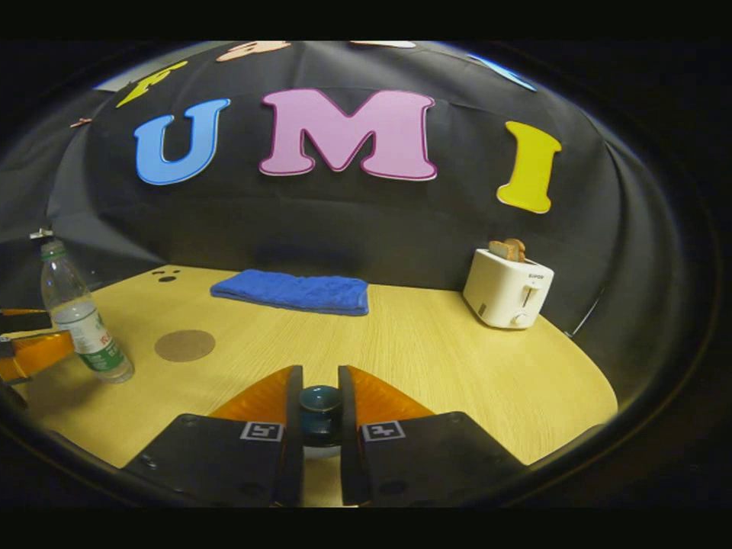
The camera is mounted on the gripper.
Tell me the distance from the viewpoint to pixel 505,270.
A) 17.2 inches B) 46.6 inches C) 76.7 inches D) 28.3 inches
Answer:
A
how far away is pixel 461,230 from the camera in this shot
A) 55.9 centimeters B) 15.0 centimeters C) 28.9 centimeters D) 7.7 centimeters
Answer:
A
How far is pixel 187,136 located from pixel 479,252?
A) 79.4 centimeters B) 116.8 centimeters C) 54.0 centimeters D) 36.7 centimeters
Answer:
A
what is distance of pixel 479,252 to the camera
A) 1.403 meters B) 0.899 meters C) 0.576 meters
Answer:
C
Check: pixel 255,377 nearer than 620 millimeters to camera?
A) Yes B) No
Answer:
A
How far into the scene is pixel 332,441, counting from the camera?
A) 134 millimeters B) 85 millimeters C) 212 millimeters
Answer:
B
